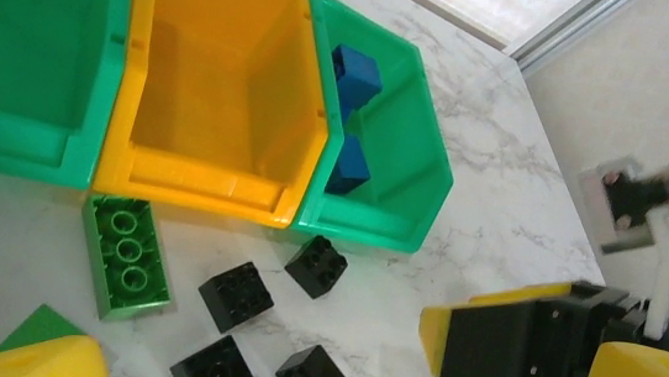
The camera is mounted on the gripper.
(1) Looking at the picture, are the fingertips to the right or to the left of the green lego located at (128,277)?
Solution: right
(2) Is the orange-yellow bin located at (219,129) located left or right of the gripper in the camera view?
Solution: left
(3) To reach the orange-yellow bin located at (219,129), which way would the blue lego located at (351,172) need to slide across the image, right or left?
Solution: left
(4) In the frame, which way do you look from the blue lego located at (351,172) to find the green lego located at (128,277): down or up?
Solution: down
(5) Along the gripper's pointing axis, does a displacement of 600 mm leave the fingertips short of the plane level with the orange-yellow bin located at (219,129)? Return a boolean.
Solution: False
